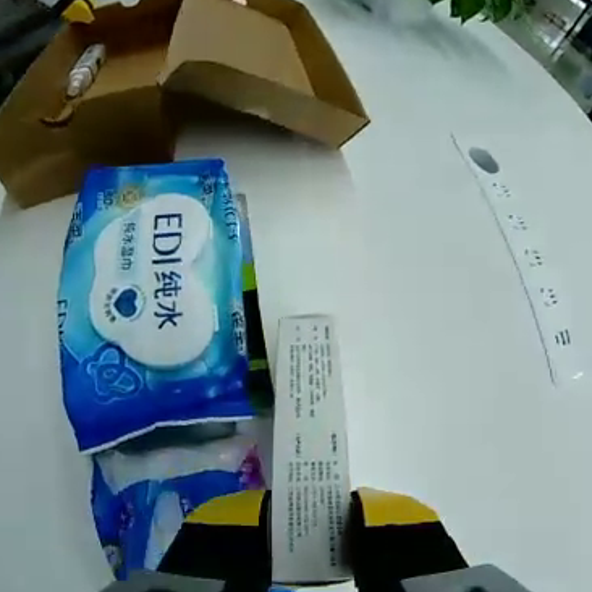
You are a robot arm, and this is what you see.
gripper aperture needed for the clamped white carton located at column 311, row 447, in centimetres?
Answer: around 2.5 cm
